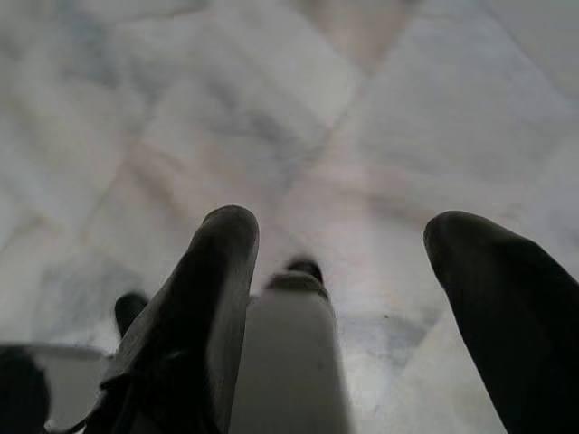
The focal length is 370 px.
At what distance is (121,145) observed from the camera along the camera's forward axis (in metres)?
0.645

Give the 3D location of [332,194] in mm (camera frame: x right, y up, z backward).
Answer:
(71, 34, -616)

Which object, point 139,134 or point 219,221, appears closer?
point 219,221

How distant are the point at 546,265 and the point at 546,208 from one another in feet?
2.133

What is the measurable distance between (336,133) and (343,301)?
28.3 cm

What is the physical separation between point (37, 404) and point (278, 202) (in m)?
0.407

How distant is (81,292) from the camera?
0.638 meters

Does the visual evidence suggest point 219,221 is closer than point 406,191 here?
Yes

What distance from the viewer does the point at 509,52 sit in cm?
60.2

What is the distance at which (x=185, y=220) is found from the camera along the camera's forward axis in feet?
2.071

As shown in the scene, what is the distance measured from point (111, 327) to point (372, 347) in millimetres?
449

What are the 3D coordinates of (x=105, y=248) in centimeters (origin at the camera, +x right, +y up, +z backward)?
(-32.4, -5.8, -63.7)

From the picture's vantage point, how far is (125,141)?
644 millimetres

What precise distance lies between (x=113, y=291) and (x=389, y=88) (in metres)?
0.588

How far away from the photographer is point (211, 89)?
0.634m

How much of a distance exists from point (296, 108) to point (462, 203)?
0.320 m

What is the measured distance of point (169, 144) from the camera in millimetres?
637

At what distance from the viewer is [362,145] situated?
61.5cm

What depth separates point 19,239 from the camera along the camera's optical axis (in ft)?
2.122

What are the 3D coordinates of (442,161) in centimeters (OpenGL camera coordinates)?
(25.3, 8.9, -60.6)
